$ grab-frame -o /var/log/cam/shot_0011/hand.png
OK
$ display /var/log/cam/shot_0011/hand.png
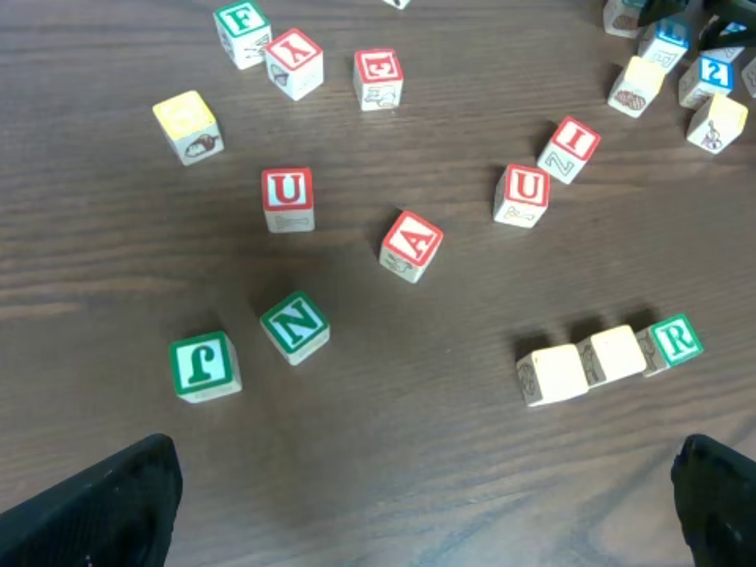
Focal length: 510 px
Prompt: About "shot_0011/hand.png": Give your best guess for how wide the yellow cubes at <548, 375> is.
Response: ~3.8 centimetres

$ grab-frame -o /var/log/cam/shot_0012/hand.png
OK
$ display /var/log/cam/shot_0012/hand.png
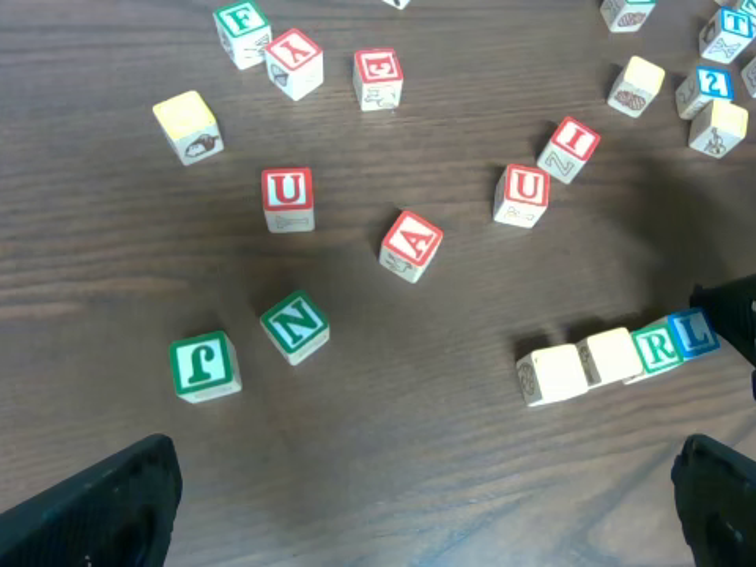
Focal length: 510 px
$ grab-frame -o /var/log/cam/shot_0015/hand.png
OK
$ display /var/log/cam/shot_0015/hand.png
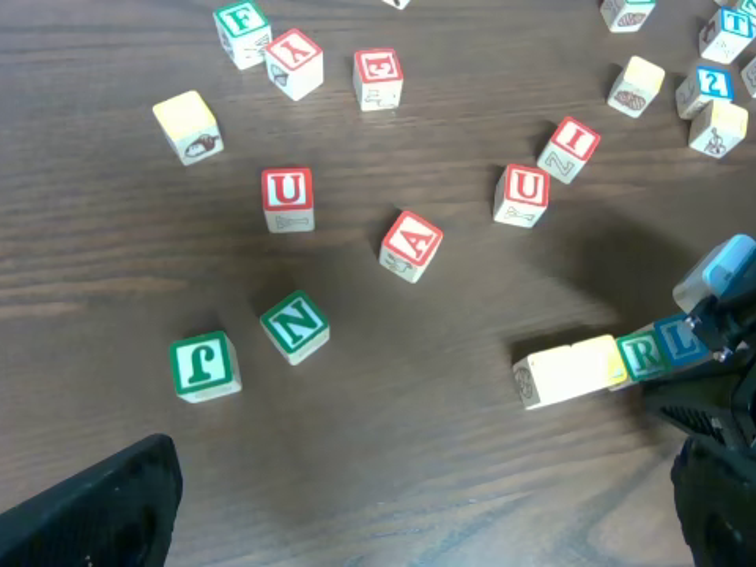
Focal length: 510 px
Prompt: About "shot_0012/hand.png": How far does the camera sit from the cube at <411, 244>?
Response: ~31.5 centimetres

